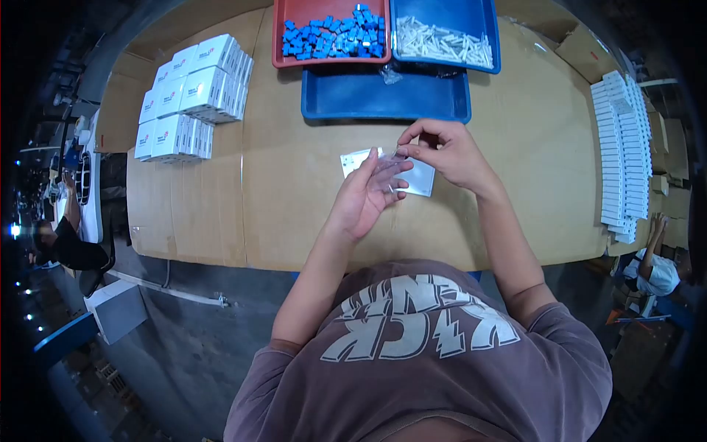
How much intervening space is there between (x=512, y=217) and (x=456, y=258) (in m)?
0.22

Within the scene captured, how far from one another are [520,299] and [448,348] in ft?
0.71

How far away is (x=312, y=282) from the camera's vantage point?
0.36 metres

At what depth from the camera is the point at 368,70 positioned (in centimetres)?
41.6

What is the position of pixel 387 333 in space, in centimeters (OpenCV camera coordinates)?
(3.4, 12.7, 25.1)

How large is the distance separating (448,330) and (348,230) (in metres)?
0.20

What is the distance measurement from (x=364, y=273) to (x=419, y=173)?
23.1 centimetres

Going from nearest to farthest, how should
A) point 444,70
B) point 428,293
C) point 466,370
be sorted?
point 466,370 < point 428,293 < point 444,70

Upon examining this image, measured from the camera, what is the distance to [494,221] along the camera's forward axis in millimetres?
295

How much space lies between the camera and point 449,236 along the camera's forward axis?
1.574 ft

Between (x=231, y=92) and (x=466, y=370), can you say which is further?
(x=231, y=92)

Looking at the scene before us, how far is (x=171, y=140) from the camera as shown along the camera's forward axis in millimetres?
317

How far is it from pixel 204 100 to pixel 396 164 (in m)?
0.38

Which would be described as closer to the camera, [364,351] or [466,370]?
[466,370]

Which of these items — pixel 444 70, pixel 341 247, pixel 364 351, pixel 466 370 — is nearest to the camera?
pixel 466 370

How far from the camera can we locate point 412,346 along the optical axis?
0.23 m

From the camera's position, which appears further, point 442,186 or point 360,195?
point 442,186

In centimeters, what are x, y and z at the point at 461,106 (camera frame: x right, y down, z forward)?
(21.8, -25.7, 39.9)

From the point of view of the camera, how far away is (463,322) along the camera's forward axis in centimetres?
24.3

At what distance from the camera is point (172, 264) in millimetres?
1278

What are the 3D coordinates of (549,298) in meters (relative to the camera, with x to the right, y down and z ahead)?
(0.324, 0.121, 0.271)

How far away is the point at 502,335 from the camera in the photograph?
0.681 feet

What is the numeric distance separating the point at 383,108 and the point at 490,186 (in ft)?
0.94
